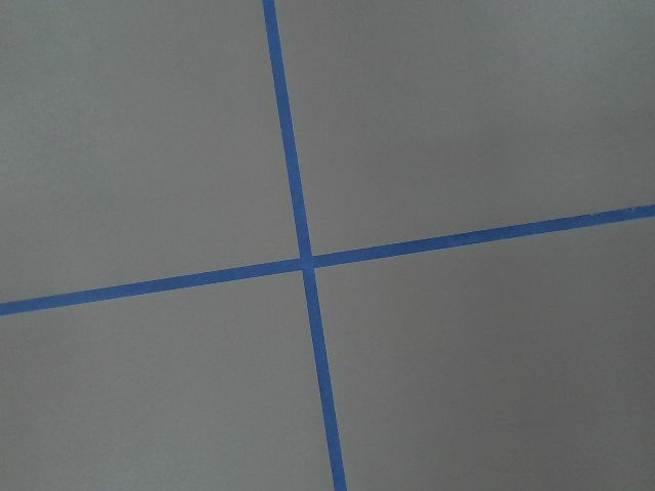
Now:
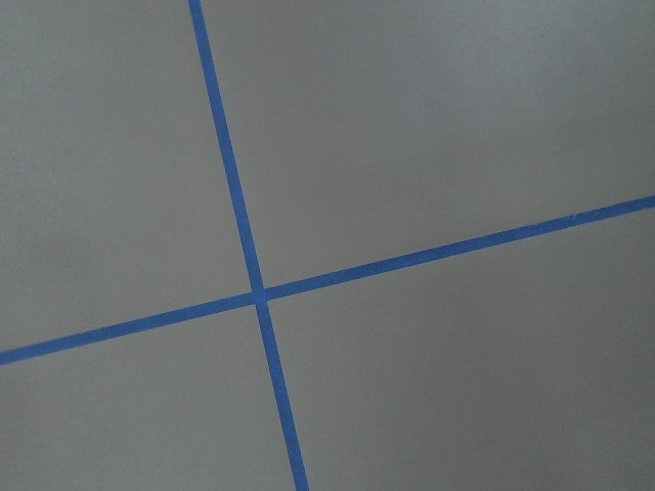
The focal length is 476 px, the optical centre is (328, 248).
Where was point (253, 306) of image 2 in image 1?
[300, 272]
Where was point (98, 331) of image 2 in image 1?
[151, 283]
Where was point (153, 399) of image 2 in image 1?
[198, 352]
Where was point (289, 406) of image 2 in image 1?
[327, 371]
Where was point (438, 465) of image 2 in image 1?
[468, 442]
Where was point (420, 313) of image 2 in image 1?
[464, 293]
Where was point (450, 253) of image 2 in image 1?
[501, 236]
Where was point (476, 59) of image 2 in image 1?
[547, 40]
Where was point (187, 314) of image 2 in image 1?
[236, 274]
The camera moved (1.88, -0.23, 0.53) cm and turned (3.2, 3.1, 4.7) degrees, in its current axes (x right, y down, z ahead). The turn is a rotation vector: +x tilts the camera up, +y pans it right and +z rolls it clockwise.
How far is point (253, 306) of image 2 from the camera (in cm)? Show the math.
Same point in image 1: (300, 272)
Lens distortion: small
With the camera's turn undone = (300, 272) rotated by (-3.2, -3.1, -4.7) degrees = (277, 302)
Shift in x = 277 − 253 = 24 px
Pixels from centre = 277 − 328 = -51 px
Depth = (focal length × move right − pixels from centre × move ahead) / shift = (476 × 1.88 − (-51) × 0.53) / 24 = (894.88 − (-27.03)) / 24 = 921.91 / 24 = 38.4 cm
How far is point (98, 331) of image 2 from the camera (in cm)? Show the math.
Same point in image 1: (151, 283)
Lens distortion: small
With the camera's turn undone = (151, 283) rotated by (-3.2, -3.1, -4.7) degrees = (124, 327)
Shift in x = 124 − 98 = 26 px
Pixels from centre = 124 − 328 = -204 px
Depth = (focal length × move right − pixels from centre × move ahead) / shift = (476 × 1.88 − (-204) × 0.53) / 26 = (894.88 − (-108.12)) / 26 = 1003 / 26 = 38.6 cm
